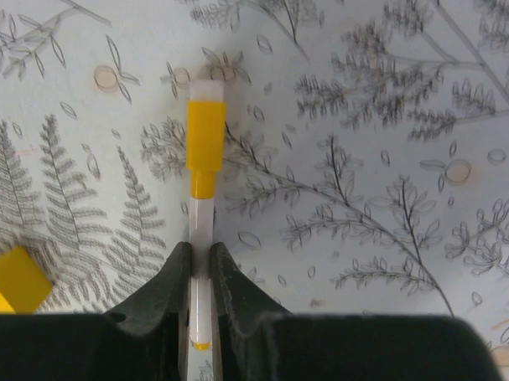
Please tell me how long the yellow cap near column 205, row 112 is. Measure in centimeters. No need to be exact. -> About 4 centimeters.
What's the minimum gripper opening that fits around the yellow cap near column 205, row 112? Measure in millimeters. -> About 12 millimeters.
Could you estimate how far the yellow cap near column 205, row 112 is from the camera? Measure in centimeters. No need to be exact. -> About 12 centimeters.
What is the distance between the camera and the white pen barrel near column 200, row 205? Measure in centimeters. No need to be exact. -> About 14 centimeters.
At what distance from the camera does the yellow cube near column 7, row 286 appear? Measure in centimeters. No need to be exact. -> About 14 centimeters.
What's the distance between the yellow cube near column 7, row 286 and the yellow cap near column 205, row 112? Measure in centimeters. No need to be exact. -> About 10 centimeters.
